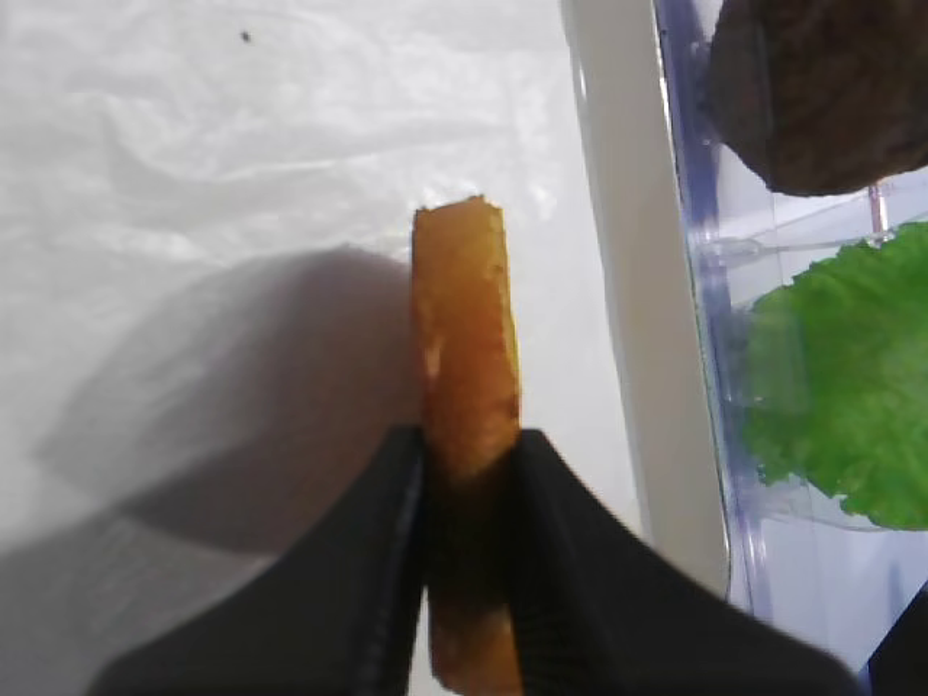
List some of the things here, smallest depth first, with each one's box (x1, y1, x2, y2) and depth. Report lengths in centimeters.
green lettuce leaf: [744, 223, 928, 529]; 26.9 cm
clear plastic container: [655, 0, 928, 618]; 29.1 cm

